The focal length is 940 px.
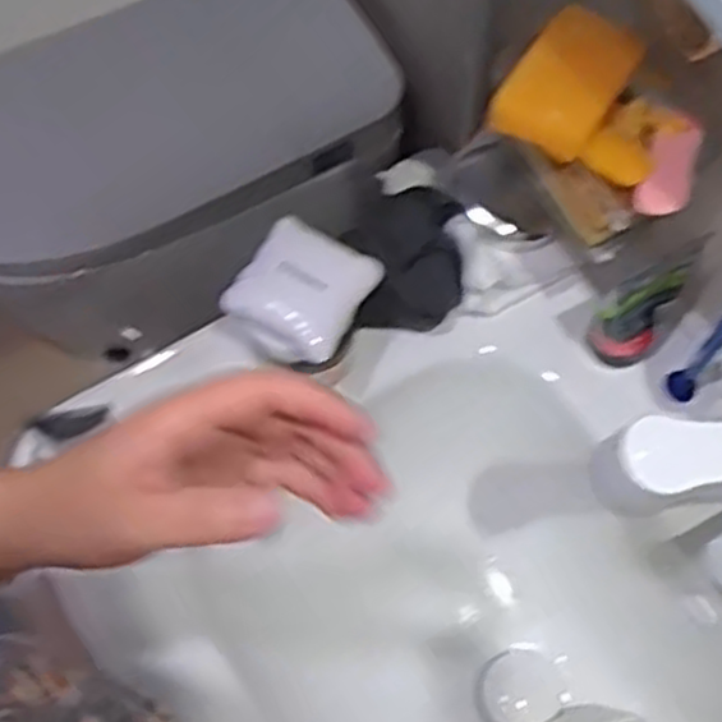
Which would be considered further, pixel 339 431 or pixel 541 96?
pixel 541 96

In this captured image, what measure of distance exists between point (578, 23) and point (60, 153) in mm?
792

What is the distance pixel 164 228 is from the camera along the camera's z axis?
4.149 feet

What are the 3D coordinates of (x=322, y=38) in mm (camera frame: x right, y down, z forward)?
(-45, -377, 1133)

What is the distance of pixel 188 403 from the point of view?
0.34 meters

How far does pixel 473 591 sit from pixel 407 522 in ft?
0.27

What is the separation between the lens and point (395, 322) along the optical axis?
2.340 ft

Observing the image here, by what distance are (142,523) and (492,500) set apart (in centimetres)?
48.2

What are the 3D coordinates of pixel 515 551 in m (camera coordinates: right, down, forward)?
(0.129, 0.160, 0.774)

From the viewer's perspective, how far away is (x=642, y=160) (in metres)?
0.56

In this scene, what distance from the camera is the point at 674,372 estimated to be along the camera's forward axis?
70.2 cm

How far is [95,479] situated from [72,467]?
0.01 metres

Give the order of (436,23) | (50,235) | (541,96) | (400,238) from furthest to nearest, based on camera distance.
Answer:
(50,235), (436,23), (400,238), (541,96)

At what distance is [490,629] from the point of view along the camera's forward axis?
2.506ft

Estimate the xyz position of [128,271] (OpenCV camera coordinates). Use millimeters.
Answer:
(-324, -123, 1327)

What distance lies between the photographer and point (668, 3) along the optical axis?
1.823 ft

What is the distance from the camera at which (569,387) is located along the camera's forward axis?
73.9cm

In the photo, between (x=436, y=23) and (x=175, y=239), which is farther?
(x=175, y=239)

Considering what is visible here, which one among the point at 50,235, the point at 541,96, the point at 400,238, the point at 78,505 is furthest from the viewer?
the point at 50,235

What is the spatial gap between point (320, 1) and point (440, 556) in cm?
66.3

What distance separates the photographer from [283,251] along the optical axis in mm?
623

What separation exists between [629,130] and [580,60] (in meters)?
0.05

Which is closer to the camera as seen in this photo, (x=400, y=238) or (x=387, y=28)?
(x=400, y=238)
